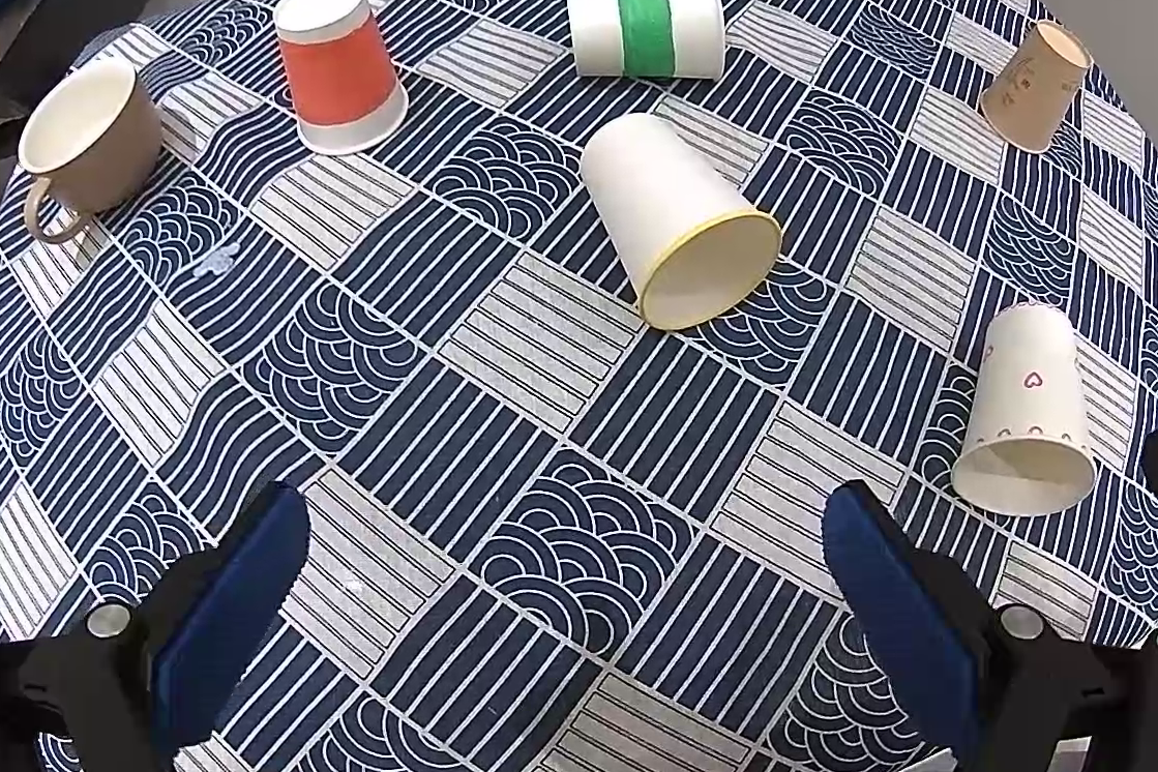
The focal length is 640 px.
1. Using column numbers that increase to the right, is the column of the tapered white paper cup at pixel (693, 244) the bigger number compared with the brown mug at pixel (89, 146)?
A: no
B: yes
B
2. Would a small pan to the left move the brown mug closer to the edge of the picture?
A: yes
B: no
B
